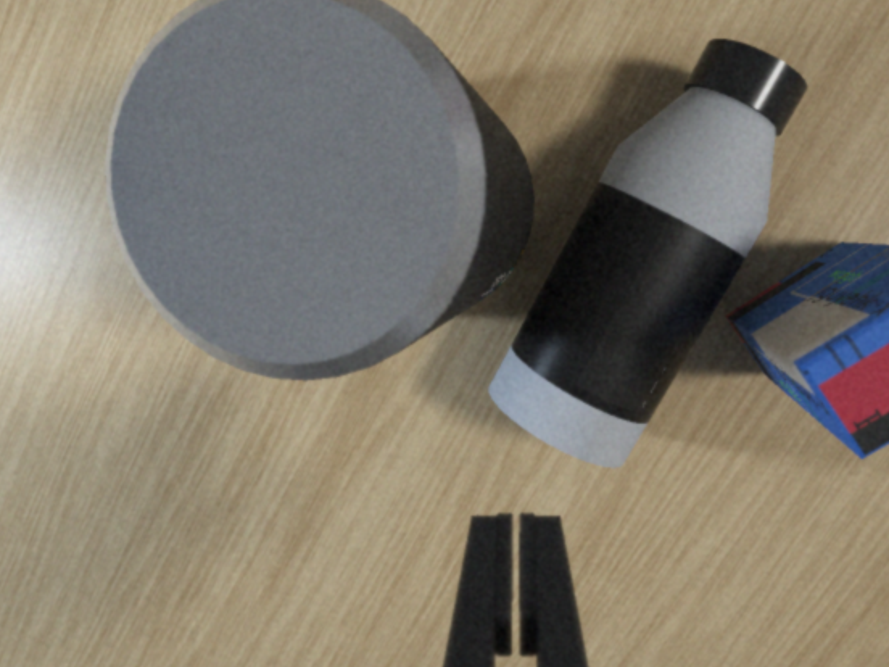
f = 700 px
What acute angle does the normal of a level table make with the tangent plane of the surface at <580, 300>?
Approximately 59 deg.
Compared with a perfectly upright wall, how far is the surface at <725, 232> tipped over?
Approximately 58 deg.
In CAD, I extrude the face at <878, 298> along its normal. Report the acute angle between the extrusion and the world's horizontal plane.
Approximately 0 deg.
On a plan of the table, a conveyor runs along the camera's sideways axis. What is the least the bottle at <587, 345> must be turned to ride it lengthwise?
Approximately 63 deg.
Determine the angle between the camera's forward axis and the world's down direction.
Approximately 15 deg.
